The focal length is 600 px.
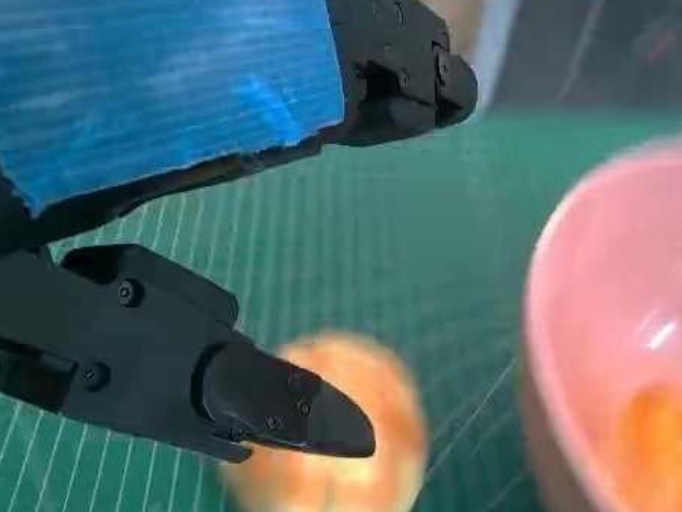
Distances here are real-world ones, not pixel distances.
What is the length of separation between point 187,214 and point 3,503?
0.540 ft

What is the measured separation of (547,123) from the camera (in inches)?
15.84

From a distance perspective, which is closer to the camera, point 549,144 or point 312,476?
point 312,476

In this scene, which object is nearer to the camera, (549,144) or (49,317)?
(49,317)

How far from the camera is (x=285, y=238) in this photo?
1.048 ft

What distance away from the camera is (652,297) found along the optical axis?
24.5 centimetres

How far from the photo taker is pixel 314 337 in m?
0.28

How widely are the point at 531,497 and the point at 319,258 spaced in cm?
15.3

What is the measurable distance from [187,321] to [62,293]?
19mm

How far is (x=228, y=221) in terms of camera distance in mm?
326

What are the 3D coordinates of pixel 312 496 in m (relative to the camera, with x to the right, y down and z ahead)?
(-0.008, 0.073, 0.175)

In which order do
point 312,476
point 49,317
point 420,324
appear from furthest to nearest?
point 420,324
point 312,476
point 49,317

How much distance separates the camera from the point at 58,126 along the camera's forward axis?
5.5 cm

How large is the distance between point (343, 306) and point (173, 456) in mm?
105

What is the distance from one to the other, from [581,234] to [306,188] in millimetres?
174

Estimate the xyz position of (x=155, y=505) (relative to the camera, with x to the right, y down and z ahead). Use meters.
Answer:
(-0.070, 0.094, 0.220)

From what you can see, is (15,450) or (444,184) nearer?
(15,450)

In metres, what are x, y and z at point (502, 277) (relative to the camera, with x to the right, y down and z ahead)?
(0.085, 0.012, 0.309)

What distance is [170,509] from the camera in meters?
0.22

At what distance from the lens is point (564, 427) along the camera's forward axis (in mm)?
141

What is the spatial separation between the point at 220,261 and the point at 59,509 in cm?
13.5

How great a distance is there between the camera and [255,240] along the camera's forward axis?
0.32 meters

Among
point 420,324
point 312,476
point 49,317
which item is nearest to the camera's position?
point 49,317
